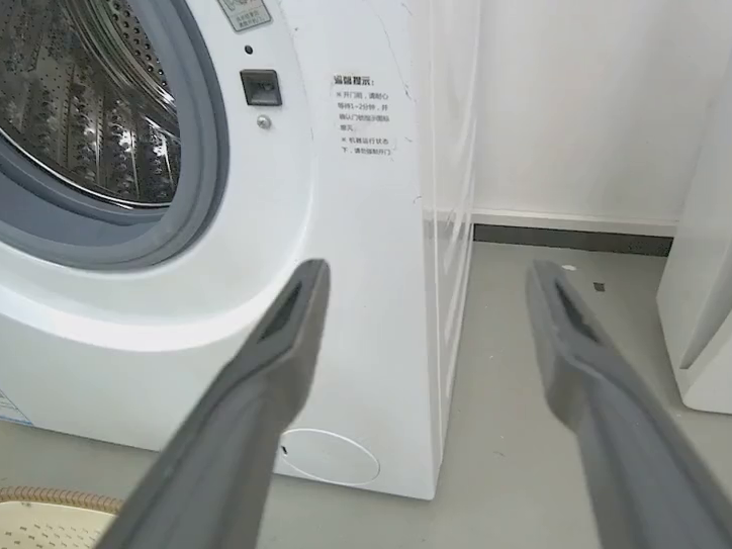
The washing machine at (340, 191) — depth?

314 mm

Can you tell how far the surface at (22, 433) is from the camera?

732 mm

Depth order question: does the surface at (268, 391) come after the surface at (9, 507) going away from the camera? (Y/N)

N

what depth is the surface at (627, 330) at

730 mm

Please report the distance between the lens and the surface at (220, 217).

387 mm

